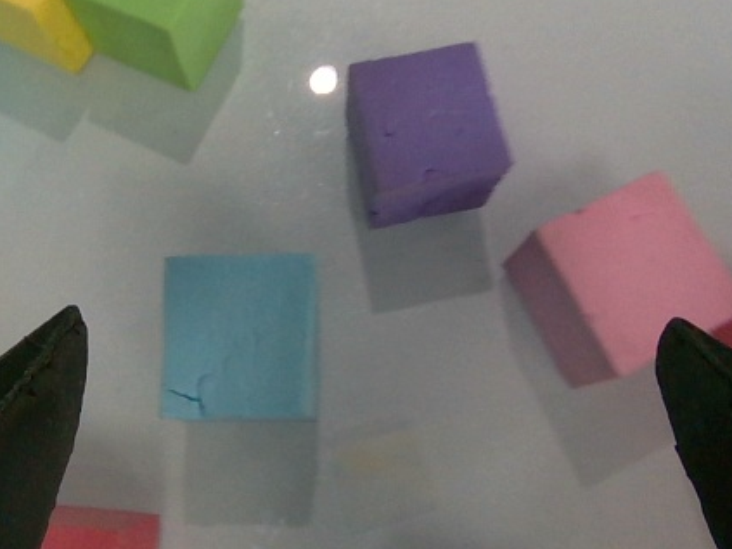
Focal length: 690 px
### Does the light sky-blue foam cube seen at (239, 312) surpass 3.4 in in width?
no

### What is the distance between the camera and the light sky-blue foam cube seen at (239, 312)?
10.2 in

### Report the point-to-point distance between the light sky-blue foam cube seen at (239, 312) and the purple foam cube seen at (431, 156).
3.9 in

